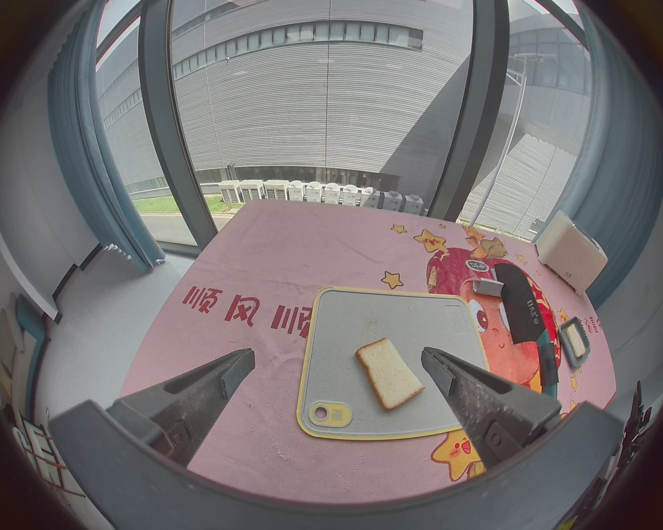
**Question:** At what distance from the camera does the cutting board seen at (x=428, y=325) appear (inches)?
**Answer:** Approximately 9.3 inches.

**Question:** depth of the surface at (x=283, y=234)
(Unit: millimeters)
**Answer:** That's 374 millimeters.

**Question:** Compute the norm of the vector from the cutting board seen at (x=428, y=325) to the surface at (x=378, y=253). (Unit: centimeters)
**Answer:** roughly 16.2 centimeters

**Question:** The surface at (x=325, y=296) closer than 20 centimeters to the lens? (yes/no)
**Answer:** no

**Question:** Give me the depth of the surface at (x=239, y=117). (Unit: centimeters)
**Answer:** Estimated at 63.7 centimeters.

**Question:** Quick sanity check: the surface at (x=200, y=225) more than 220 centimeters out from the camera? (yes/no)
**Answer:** no

